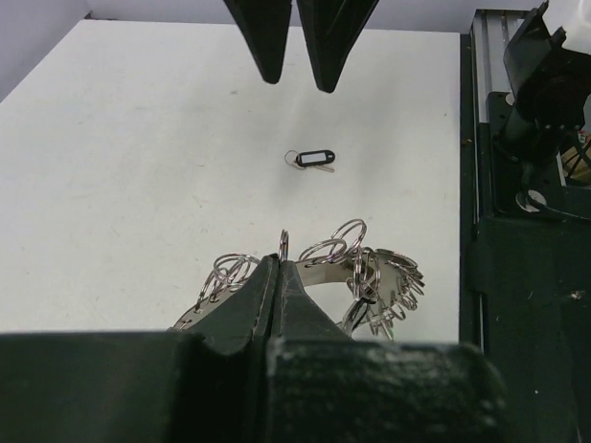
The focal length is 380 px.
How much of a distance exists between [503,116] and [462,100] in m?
0.06

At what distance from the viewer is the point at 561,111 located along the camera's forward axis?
0.35 meters

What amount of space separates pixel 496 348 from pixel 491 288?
57 millimetres

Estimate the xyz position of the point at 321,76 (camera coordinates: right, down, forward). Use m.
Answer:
(0.017, -0.095, 0.247)

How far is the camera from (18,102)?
23.38 inches

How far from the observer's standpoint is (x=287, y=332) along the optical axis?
78 mm

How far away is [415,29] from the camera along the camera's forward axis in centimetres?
64.8

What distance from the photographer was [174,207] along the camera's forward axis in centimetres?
44.6

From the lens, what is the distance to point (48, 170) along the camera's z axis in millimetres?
501

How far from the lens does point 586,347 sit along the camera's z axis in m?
0.32

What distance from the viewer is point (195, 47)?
634 millimetres

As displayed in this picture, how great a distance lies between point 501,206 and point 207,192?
1.082ft

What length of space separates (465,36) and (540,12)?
0.930ft

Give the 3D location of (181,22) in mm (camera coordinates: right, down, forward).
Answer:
(-223, -390, 732)

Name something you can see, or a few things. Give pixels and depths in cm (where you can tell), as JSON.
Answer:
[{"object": "tag", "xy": [313, 159], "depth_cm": 46.4}, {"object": "keyring", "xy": [317, 259]}]

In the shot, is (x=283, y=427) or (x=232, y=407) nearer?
(x=283, y=427)

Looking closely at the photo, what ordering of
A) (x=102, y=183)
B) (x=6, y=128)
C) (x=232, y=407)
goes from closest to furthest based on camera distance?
(x=232, y=407)
(x=102, y=183)
(x=6, y=128)

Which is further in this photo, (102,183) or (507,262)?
(102,183)
